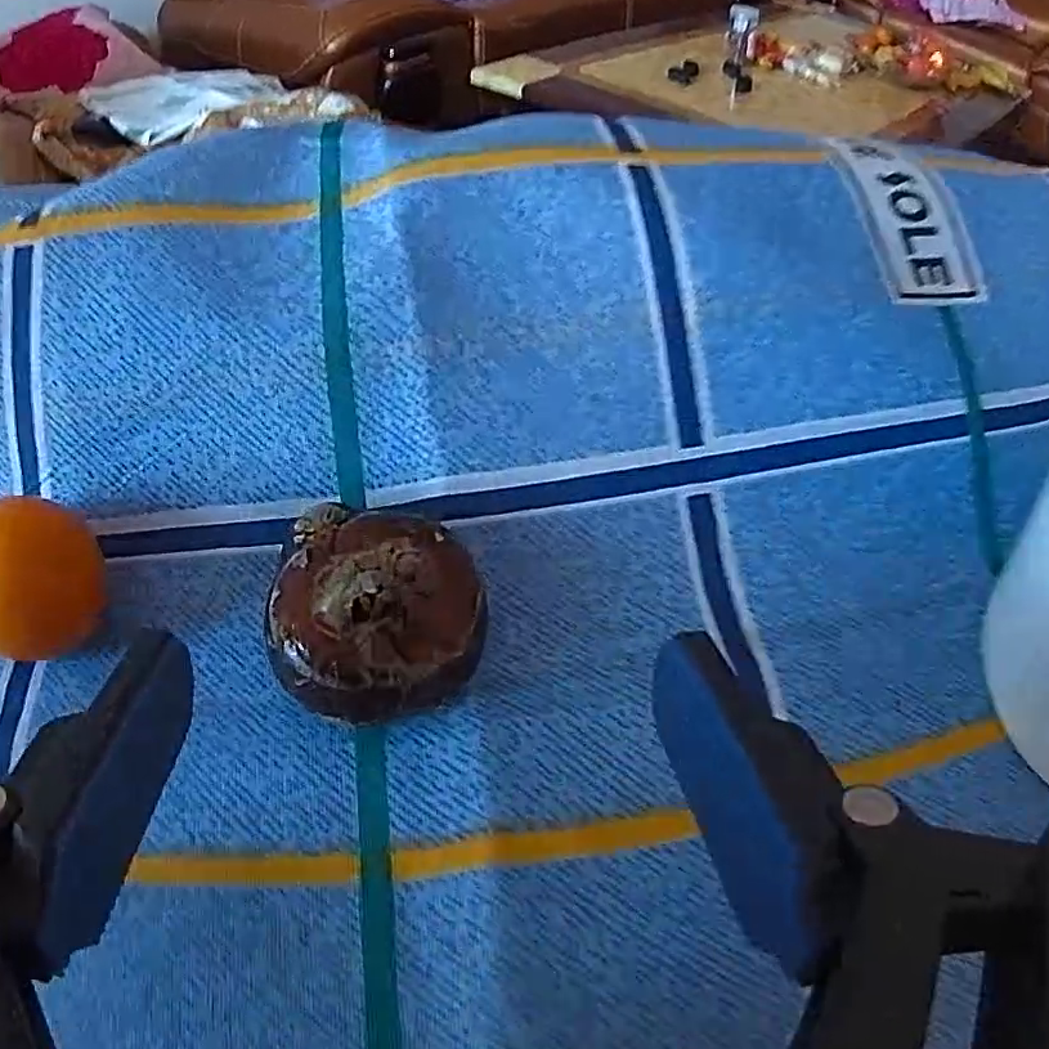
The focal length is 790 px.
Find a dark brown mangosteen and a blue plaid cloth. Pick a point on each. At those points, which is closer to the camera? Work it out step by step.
Dark brown mangosteen: at (376, 630), depth ~ 13.6 cm
Blue plaid cloth: at (538, 385), depth ~ 17.3 cm
Compare the depths: 13.6 < 17.3
Closer to the camera: dark brown mangosteen
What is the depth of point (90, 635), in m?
0.161
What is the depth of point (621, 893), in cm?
11.7
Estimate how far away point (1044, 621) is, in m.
0.115
